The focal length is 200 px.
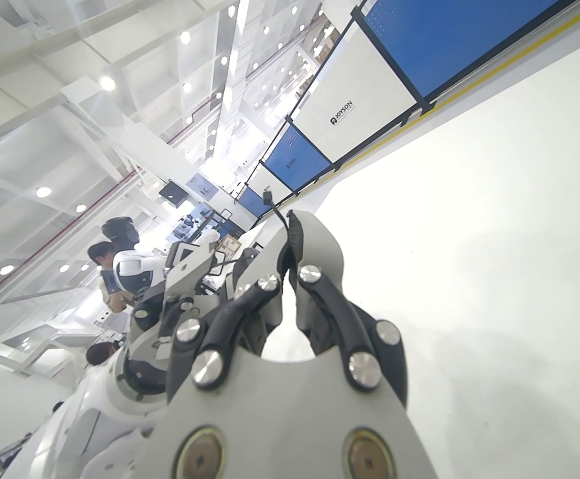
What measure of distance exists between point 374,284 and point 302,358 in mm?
145

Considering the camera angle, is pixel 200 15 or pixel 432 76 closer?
pixel 432 76

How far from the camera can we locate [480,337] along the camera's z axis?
153 mm

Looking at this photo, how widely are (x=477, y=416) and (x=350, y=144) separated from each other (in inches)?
110.09

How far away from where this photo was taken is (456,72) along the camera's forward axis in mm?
1678

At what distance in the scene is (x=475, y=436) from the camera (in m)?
0.12

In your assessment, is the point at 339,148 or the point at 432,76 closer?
the point at 432,76

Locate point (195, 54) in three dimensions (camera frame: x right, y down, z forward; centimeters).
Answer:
(-199.3, -317.4, 376.4)

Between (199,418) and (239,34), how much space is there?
567.7 cm

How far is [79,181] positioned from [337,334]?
549.8 centimetres

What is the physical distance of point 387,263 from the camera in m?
0.28

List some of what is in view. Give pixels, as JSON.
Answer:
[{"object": "black zip tie", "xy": [270, 202]}]

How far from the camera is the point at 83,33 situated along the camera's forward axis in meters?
2.53

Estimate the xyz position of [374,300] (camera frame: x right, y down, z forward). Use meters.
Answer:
(0.090, 0.095, 0.254)

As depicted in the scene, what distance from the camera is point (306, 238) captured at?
0.347 feet

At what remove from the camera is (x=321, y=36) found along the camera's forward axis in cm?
516.4

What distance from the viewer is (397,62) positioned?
1.80 m

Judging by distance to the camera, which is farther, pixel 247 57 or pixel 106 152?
pixel 247 57
